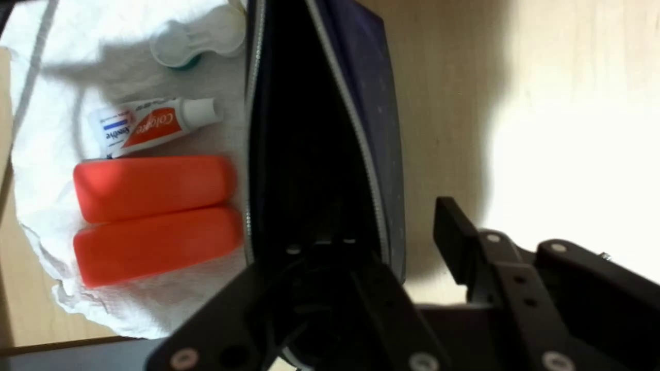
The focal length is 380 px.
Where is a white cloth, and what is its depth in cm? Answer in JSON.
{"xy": [56, 206], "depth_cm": 26.9}
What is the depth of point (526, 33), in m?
0.236
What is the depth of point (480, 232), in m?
0.134
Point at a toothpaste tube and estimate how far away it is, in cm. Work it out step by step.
Pixel: (155, 124)
Opposite edges: (149, 99), (161, 144)
Size in the image = √((161 - 149)² + (144 - 99)²) = 47 px
Real size ≈ 3.2 cm
Distance from the camera = focal length × real size / size in the image = 380 × 3.2 / 47 = 25.9 cm
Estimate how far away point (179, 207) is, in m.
0.248
